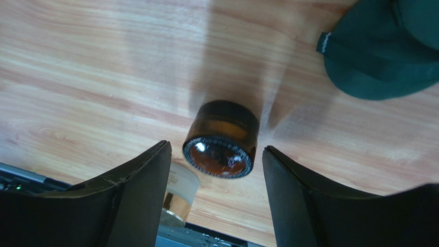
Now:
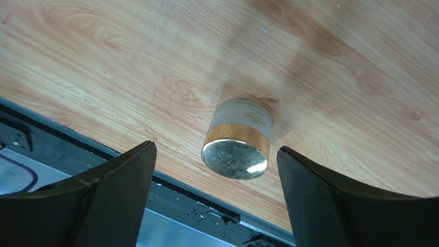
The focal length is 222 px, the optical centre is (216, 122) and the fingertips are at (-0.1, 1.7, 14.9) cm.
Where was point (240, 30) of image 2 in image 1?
[120, 122]
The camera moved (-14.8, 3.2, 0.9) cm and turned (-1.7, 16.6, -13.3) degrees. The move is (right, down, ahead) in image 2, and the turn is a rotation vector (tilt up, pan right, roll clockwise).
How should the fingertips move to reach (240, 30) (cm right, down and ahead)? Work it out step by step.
Same point in image 1: (120, 122)
Lens distortion: small
Without the rotation = (120, 122) rotated by (1.7, -16.6, 13.3) degrees = (34, 80)
Disparity in x = 34 - 240 = -206 px
Pixels from centre = 34 - 216 = -182 px
Depth = (focal length * move right - pixels from centre * move ahead) / disparity = (222 * (-14.8) - (-182) * 0.9) / (-206) = (-3285.6 - (-163.8)) / (-206) = -3121.8 / (-206) = 15.2 cm
Right of the camera = (x - centre x) * depth / focal length = (240 - 216) * 15.2 / 222 = 1.6 cm
Down from the camera = (y - centre y) * depth / focal length = (30 - 122) * 15.2 / 222 = -6.3 cm
From the fingertips = (right, down, depth) - fingertips = (1.6, -6.3, 15.2) - (-0.1, 1.7, 14.9) = (1.7, -8.0, 0.3) cm
Between the fingers? no
